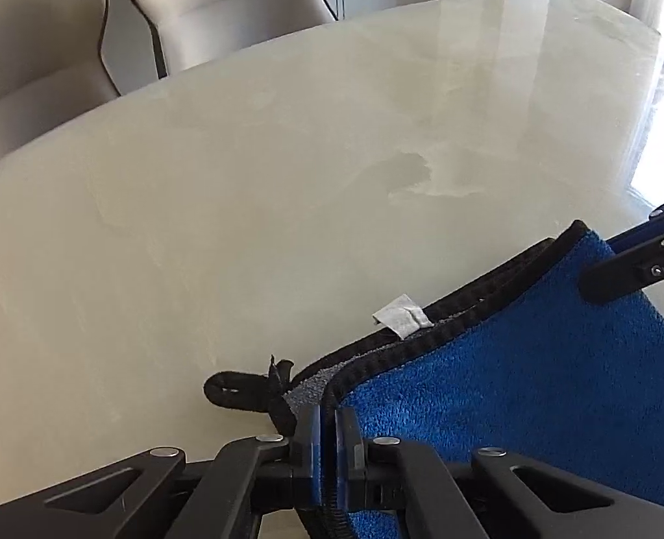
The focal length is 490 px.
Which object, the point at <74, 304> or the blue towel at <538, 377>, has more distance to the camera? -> That would be the point at <74, 304>.
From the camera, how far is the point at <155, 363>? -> Approximately 23.3 centimeters.
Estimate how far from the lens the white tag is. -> I'd say 22.6 centimeters.
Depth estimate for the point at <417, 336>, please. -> The point at <417, 336> sits about 20.0 centimeters away.
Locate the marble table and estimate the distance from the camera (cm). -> <193, 189>, 31.7 centimeters
